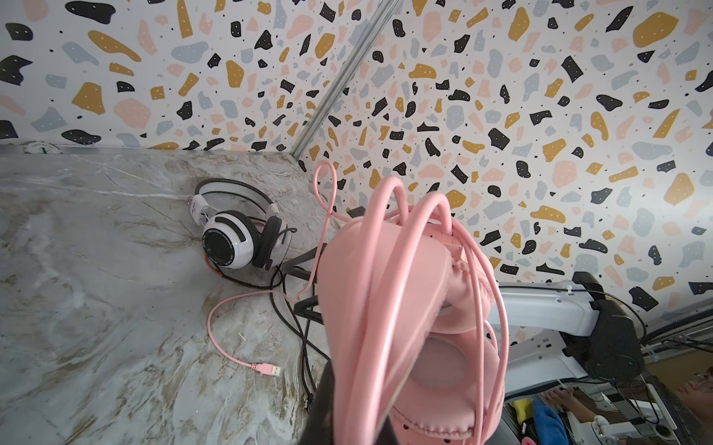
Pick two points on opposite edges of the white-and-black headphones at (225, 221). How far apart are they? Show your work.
Actual span ≈ 19.6 cm
Edges: (189, 207), (288, 247)
Span in the image = √((288 - 189)² + (247 - 207)²) = 107 px
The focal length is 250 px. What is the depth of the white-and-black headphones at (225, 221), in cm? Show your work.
Distance = focal length × actual span / span in the image = 250 × 19.6 / 107 = 45.8 cm
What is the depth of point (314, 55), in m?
0.654
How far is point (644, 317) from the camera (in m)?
0.627
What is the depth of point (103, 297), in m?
0.335
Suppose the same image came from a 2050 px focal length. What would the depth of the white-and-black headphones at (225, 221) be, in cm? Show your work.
Distance = focal length × actual span / span in the image = 2050 × 19.6 / 107 = 375.5 cm
